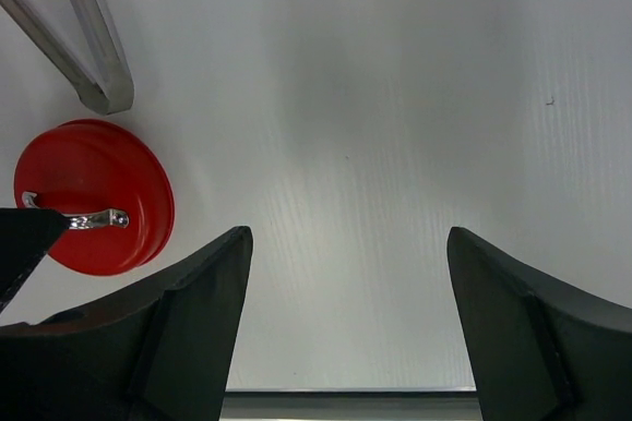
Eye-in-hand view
Relative to the gripper, the lid is on the left.
The fingertips would draw even with the lid after a forward move of 84mm.
